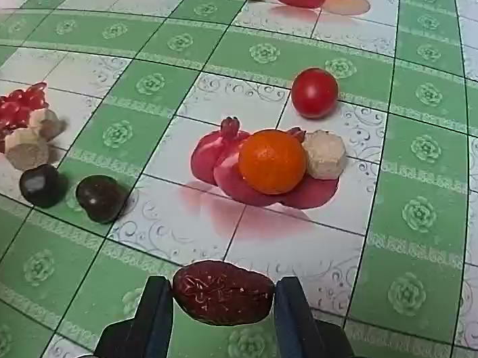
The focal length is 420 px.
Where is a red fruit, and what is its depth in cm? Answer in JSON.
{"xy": [313, 88], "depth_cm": 24.2}
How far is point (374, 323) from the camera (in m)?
0.182
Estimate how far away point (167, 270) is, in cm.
21.1
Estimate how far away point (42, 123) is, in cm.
26.0
